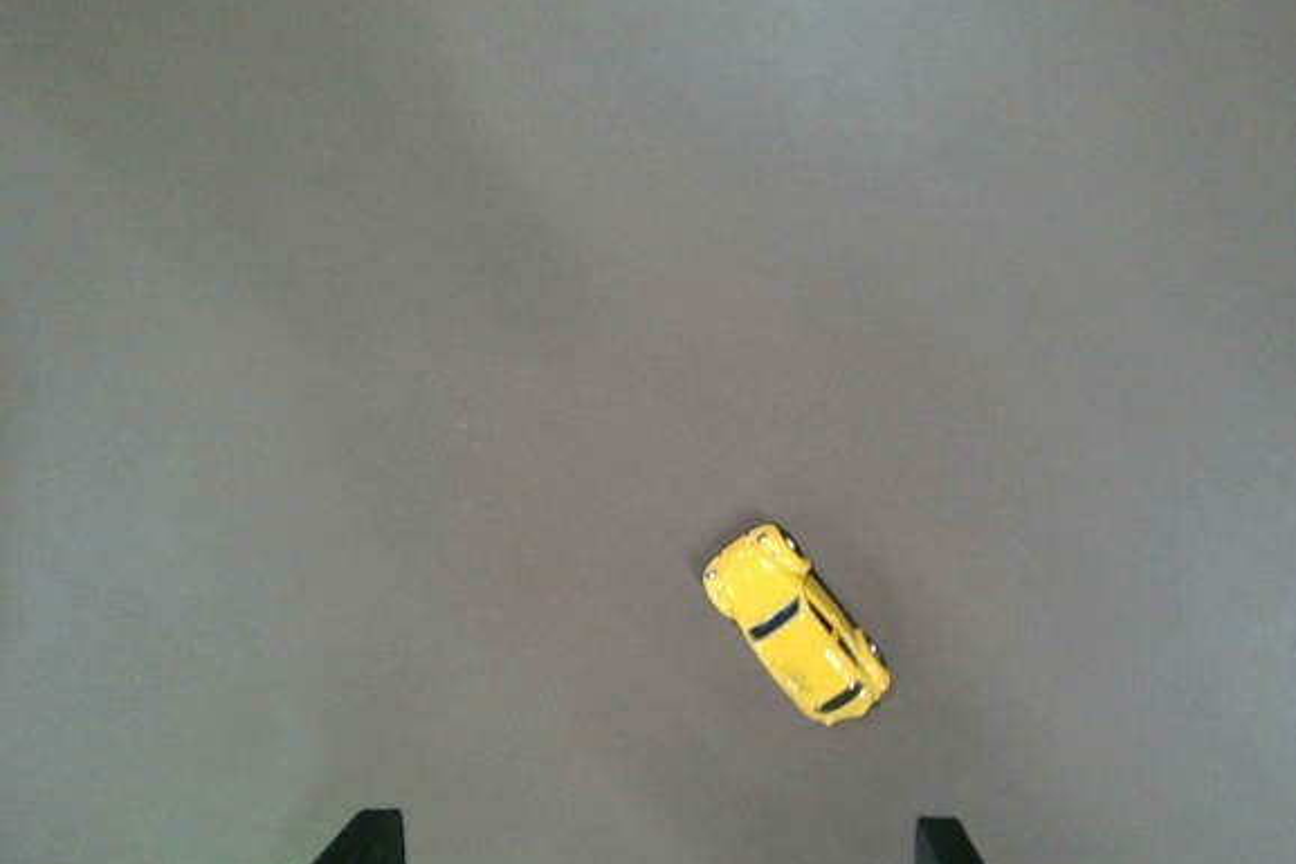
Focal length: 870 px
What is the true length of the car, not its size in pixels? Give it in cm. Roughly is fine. 10 centimetres
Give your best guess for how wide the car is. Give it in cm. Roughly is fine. 5 centimetres
